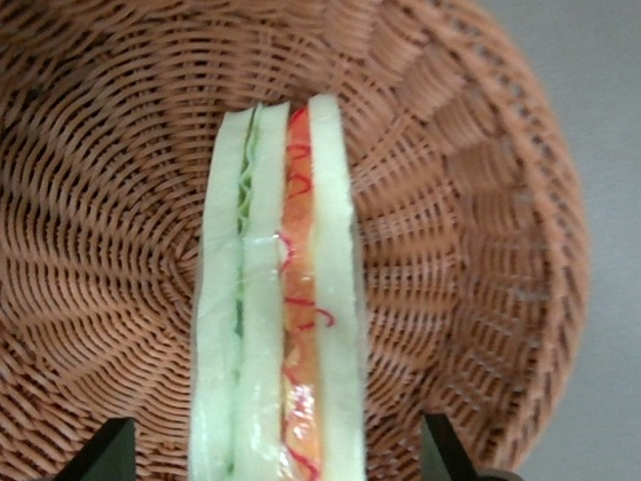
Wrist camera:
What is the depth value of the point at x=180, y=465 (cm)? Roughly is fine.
approx. 28 cm
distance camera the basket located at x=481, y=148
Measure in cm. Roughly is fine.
approx. 20 cm
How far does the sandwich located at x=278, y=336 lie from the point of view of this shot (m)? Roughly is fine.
approx. 0.15 m
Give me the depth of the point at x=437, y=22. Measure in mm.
approx. 164 mm
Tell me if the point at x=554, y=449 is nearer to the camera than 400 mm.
yes
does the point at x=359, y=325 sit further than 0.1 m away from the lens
yes
